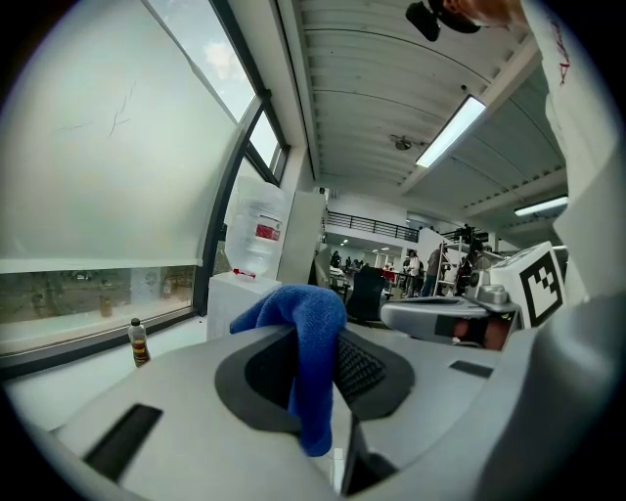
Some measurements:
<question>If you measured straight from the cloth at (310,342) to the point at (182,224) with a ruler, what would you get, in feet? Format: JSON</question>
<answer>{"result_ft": 3.7}</answer>
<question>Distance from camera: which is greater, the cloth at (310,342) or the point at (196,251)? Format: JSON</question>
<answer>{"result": "point at (196,251)"}</answer>
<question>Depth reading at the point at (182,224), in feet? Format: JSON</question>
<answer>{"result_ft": 2.5}</answer>
